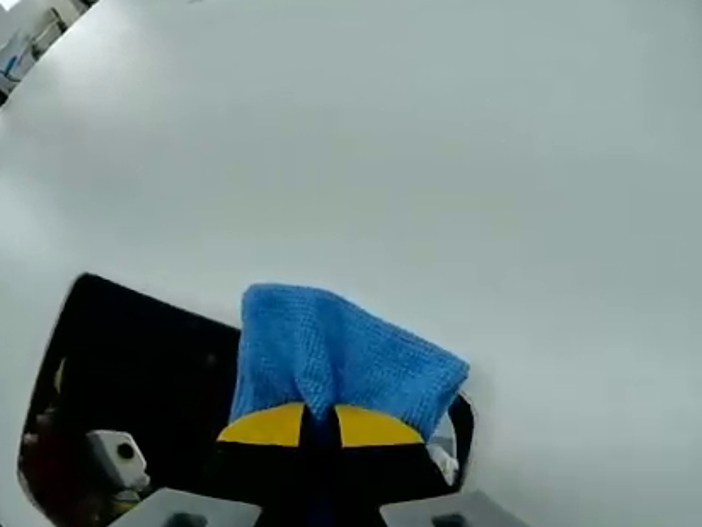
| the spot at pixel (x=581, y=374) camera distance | 12.4 centimetres |
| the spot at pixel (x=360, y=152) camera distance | 18.2 centimetres |
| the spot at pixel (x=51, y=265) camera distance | 18.4 centimetres |
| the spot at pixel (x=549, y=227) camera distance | 15.2 centimetres |
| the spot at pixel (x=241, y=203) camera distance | 17.9 centimetres |
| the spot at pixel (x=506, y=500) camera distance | 10.8 centimetres |
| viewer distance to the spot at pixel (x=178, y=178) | 19.4 centimetres |
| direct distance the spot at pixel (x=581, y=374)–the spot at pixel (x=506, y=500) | 5.9 centimetres |
